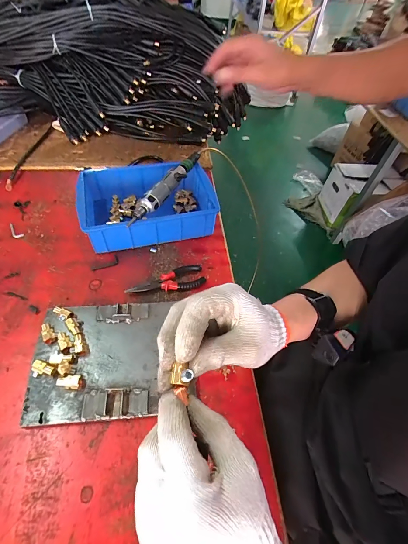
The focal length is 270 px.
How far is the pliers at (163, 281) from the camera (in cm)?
55.2
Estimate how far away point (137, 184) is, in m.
0.596
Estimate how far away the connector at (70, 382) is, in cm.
41.2
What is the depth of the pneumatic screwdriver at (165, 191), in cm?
60.6
